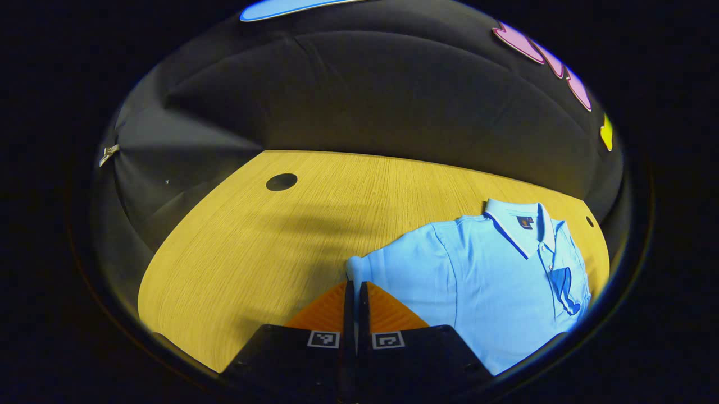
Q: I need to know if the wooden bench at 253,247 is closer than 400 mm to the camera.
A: Yes.
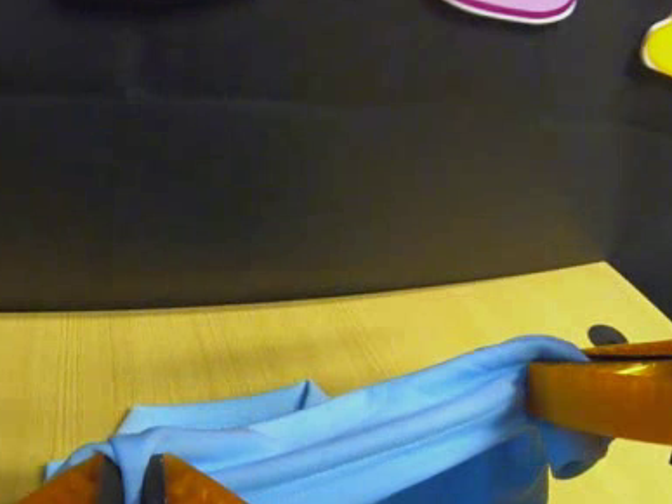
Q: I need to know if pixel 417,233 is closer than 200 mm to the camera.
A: No.
